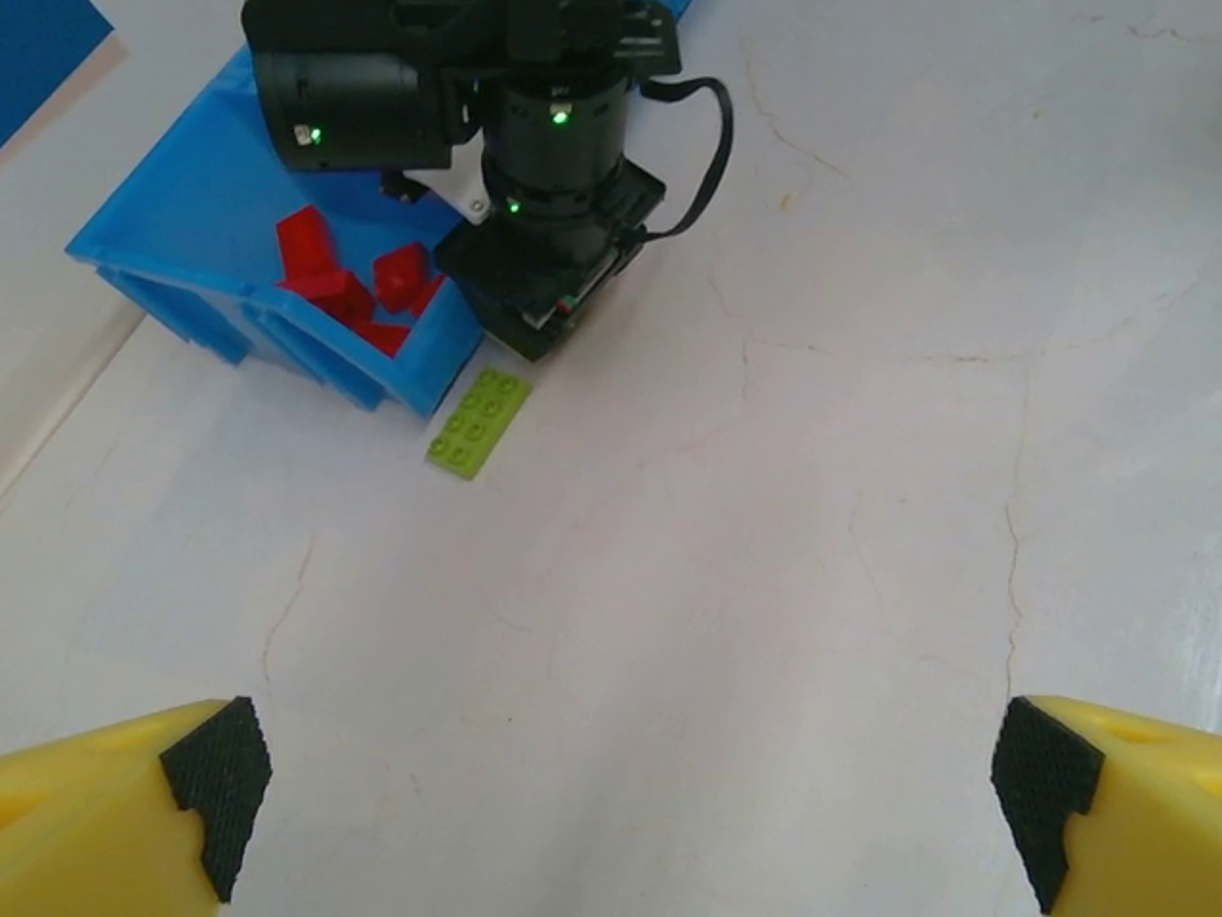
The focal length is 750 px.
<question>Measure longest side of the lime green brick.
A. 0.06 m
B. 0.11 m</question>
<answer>A. 0.06 m</answer>
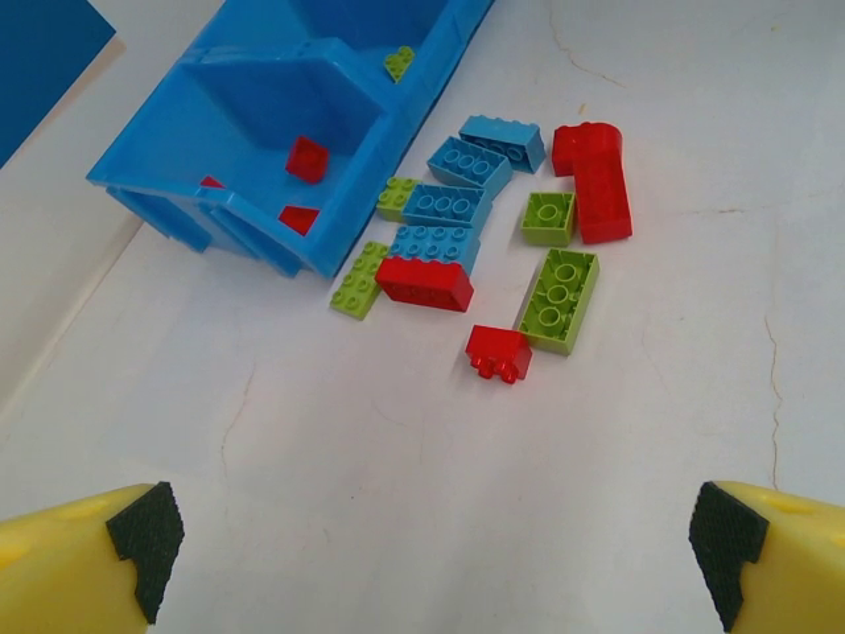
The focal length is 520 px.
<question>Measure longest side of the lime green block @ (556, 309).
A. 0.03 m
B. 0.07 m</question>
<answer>B. 0.07 m</answer>
